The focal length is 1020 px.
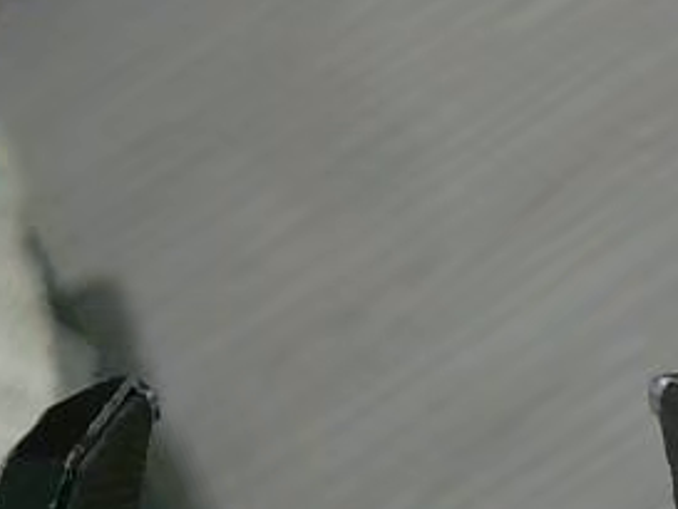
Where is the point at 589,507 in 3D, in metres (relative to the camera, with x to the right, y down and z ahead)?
(0.211, 0.213, 0.844)

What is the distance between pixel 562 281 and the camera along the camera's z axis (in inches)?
38.06

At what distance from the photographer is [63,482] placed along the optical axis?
83 mm

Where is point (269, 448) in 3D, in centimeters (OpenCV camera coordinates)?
(-6.7, 18.9, 98.3)

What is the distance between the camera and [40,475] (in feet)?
0.275

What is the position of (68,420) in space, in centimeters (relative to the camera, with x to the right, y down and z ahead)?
(-2.5, 1.6, 9.5)

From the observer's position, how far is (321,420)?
0.979m

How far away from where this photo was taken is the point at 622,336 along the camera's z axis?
0.912 metres

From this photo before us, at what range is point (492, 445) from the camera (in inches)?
35.52

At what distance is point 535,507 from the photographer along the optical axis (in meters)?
0.860

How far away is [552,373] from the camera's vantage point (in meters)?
0.918

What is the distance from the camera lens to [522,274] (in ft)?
3.238
